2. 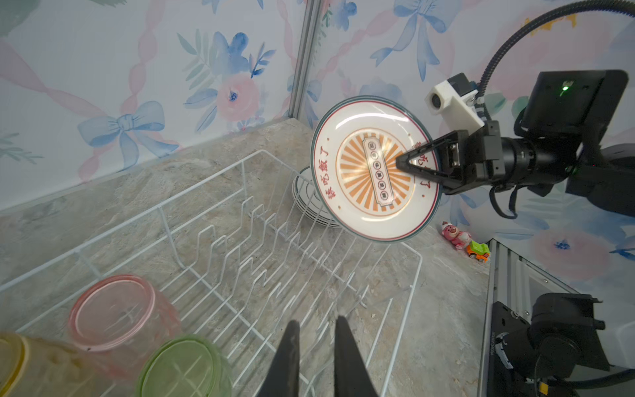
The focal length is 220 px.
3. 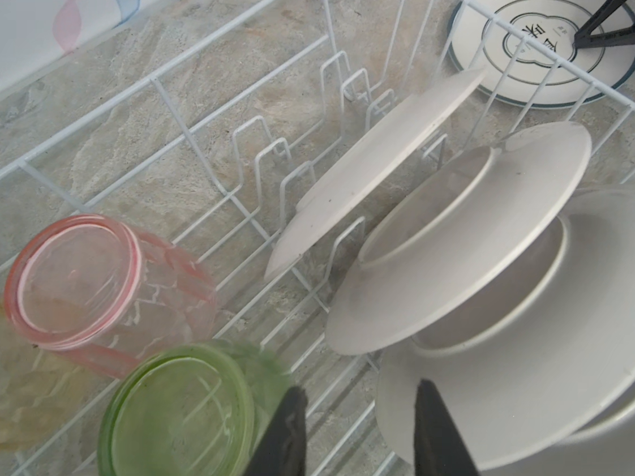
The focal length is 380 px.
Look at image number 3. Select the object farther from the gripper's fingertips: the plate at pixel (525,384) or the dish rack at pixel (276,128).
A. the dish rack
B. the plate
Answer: A
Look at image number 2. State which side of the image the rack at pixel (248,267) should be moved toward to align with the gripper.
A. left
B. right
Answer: B
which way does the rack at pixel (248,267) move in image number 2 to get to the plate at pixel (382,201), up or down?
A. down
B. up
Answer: B
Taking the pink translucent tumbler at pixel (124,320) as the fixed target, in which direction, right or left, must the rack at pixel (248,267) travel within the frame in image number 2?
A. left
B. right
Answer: A
